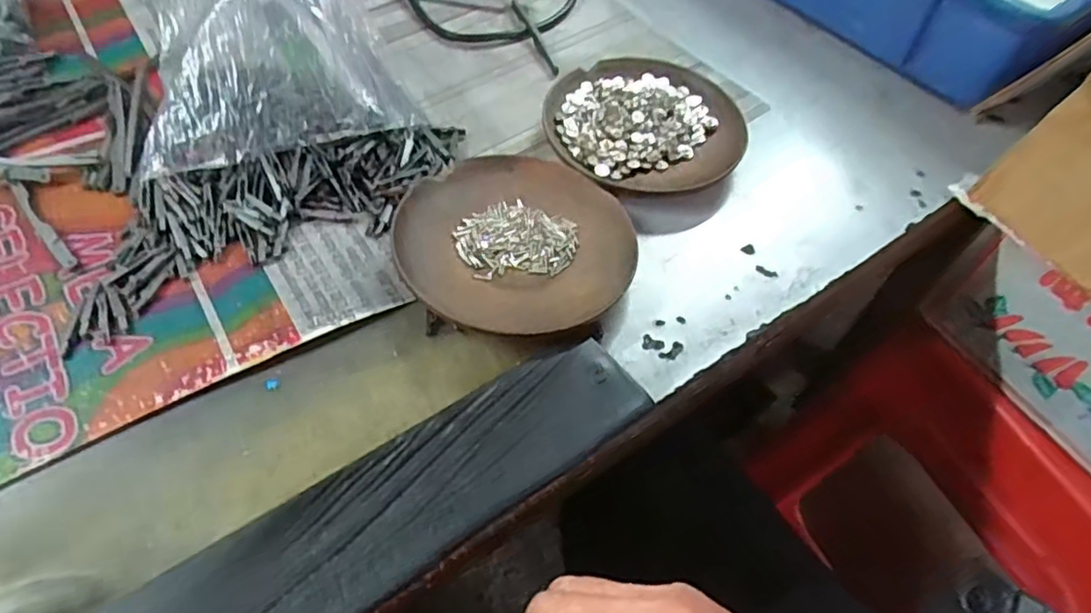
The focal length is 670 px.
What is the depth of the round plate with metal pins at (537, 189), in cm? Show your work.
Opposite edges: (391, 247), (638, 247)
Actual size ~ 12.2 cm
Size in the image = 638 - 391 = 247 px
Distance from the camera = focal length * actual size / size in the image = 670 * 12.2 / 247 = 33.1 cm
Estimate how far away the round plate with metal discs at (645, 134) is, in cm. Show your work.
Opposite edges: (541, 125), (747, 126)
Actual size ~ 12.1 cm
Size in the image = sqrt((747 - 541)**2 + (126 - 125)**2) = 206 px
Distance from the camera = focal length * actual size / size in the image = 670 * 12.1 / 206 = 39.4 cm
